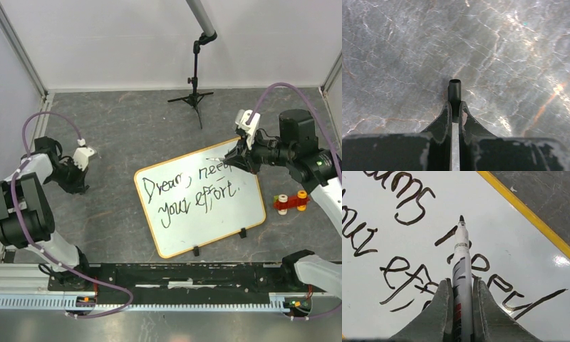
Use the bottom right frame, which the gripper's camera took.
### Looking at this photo, what's the depth of point (384, 262)? Answer in a sentence.
From the viewpoint of this photo, point (384, 262) is 30.6 cm away.

### Could you check which is nearer to the camera, the marker seen at (460, 259) or point (386, 324)? Answer in a sentence.
Between the marker seen at (460, 259) and point (386, 324), the one closer to the camera is the marker seen at (460, 259).

### please estimate depth for point (420, 223)
Answer in a sentence.
Point (420, 223) sits 27.1 cm from the camera.

### So how far away from us is point (481, 217) in this picture? Answer in a sentence.
Judging by eye, point (481, 217) is 23.9 cm from the camera.

### Can you tell how far point (424, 196) is from the camera? Answer in a sentence.
The camera depth at point (424, 196) is 26.1 cm.

### how far away is point (388, 192) from the camera in this shot
Answer in a sentence.
Point (388, 192) has a depth from the camera of 28.0 cm.

### Along the viewing direction, how far away is point (424, 171)? Answer in a sentence.
The range from the camera to point (424, 171) is 25.4 cm.

